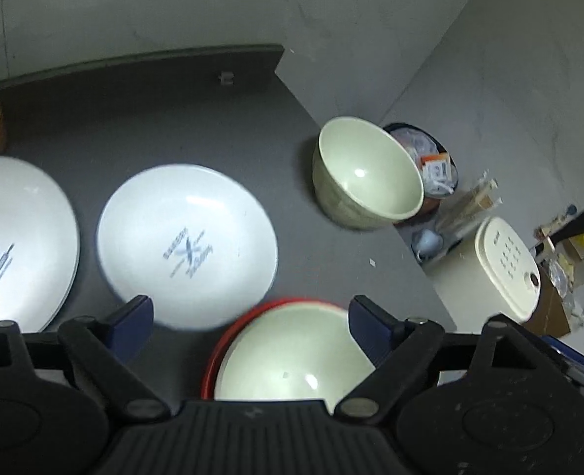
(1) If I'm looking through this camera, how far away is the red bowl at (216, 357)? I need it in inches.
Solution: about 10 in
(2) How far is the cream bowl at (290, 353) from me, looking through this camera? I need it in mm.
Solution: about 310 mm
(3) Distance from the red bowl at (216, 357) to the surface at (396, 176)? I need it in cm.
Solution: about 33 cm
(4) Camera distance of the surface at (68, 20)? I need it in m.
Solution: about 0.29 m
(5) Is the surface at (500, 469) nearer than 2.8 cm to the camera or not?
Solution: no
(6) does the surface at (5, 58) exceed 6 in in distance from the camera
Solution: yes
